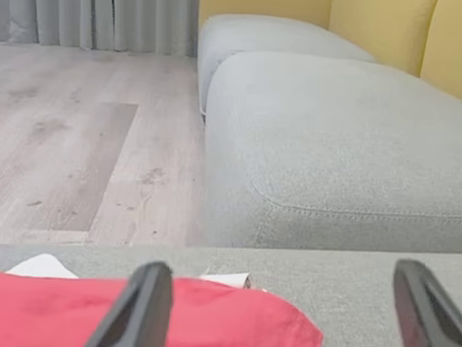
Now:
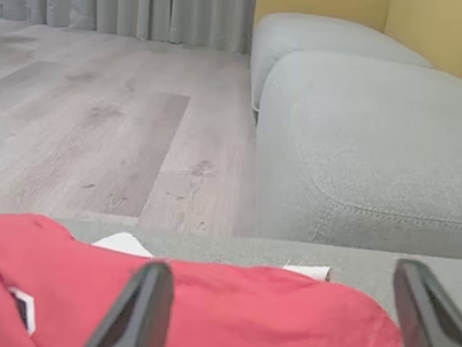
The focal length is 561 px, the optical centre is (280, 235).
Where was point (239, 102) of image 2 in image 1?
[188, 107]
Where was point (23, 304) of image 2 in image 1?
out of view
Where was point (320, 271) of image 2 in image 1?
[239, 278]
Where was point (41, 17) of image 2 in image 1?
out of view
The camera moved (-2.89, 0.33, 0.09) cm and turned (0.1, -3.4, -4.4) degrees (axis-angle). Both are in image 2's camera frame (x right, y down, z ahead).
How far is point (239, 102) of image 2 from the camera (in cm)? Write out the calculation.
Same point in image 1: (188, 107)
Lens distortion: small
With the camera's turn undone = (188, 107) rotated by (-0.1, 3.4, 4.4) degrees = (232, 104)
Disparity in x = 232 − 239 = -7 px, too small to triangulate
Estimated depth ≈ 227.6 cm
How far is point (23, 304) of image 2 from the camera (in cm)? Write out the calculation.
Same point in image 1: out of view, so can't triangulate
Estimated depth ≈ 21.1 cm
